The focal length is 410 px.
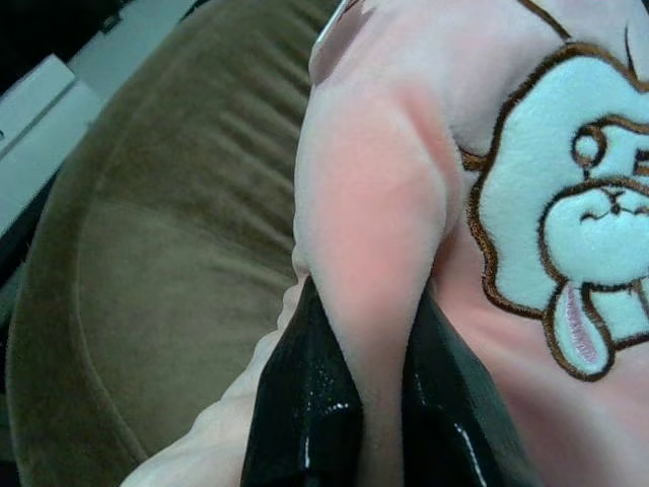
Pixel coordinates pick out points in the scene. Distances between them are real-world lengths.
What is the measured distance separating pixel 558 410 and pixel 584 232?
42mm

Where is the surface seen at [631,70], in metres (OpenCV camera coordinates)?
(0.080, -0.045, 0.109)

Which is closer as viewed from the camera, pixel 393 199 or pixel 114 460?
pixel 393 199

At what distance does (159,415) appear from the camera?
354mm

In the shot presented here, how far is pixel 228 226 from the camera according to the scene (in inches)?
17.88

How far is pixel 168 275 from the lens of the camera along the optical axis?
1.357 ft

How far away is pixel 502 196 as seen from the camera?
99 millimetres

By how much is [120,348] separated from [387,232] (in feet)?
1.21

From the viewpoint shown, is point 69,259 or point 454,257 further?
point 69,259

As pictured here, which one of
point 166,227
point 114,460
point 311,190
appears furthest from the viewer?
point 166,227

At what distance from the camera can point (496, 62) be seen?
0.09 metres

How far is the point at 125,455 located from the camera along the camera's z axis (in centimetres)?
33.4

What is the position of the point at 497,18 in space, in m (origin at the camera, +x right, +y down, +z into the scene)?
(0.039, -0.051, 0.094)

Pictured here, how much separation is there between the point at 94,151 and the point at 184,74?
0.13 metres

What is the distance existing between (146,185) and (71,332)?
0.16 metres

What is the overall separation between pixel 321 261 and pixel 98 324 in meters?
0.37

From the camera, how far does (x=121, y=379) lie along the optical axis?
36.1cm

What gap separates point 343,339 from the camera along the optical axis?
2.59 inches

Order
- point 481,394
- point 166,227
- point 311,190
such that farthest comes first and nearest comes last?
point 166,227, point 311,190, point 481,394

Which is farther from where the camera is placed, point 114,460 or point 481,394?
point 114,460

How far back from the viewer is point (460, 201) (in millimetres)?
93

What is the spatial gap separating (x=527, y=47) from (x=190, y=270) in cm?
38.4

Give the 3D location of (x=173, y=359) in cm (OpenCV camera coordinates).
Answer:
(-14.0, 10.6, 37.6)
